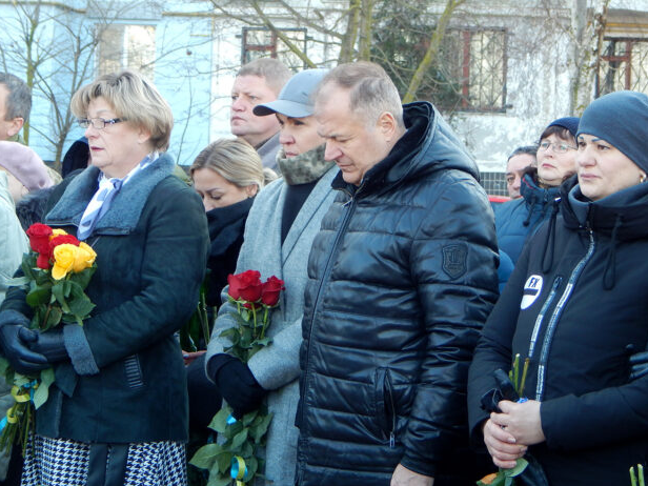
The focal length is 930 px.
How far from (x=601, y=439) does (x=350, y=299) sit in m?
0.92

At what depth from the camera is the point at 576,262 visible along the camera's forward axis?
108 inches

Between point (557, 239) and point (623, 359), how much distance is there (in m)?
0.47

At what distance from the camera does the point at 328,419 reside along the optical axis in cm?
303

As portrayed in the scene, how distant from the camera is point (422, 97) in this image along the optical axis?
18831mm

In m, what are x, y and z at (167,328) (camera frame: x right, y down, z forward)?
(-0.59, 0.32, 3.52)

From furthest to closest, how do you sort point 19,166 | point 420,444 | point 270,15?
point 270,15
point 19,166
point 420,444

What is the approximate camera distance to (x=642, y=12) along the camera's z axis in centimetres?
2111

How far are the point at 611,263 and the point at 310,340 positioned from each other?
41.1 inches

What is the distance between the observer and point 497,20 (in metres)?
18.8

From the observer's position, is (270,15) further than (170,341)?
Yes

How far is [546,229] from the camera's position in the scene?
116 inches

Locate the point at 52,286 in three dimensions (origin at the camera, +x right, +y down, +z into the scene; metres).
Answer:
(-1.01, 0.16, 3.49)

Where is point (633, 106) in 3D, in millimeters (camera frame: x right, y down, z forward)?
(938, -412, 2805)

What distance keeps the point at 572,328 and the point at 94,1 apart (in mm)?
16423

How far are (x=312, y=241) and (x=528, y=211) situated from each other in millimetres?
1740

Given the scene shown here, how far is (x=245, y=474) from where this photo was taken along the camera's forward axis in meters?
3.61

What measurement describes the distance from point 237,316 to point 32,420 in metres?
0.93

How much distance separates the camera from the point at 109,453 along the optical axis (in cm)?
349

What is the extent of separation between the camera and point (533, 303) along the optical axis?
2.79m

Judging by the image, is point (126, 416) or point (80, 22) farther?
point (80, 22)

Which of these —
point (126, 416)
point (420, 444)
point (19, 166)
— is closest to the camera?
point (420, 444)

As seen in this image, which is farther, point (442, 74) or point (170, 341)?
point (442, 74)
